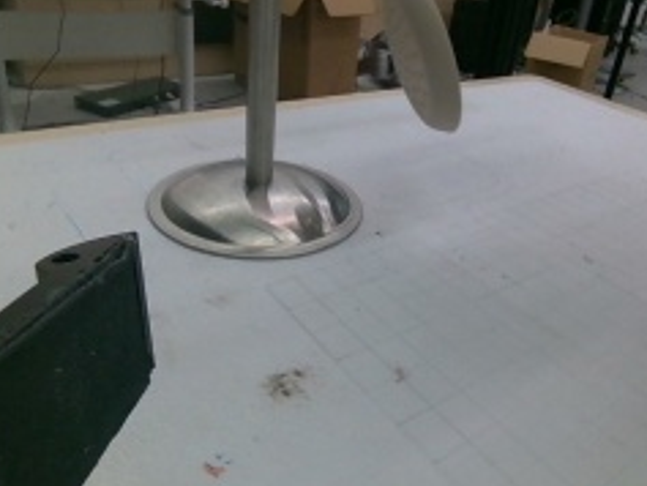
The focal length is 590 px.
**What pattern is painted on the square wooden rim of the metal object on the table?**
The rim is round, plain metal

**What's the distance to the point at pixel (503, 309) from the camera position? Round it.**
13 inches

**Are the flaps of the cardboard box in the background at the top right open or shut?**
Open

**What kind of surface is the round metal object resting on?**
A white tabletop with faint lines

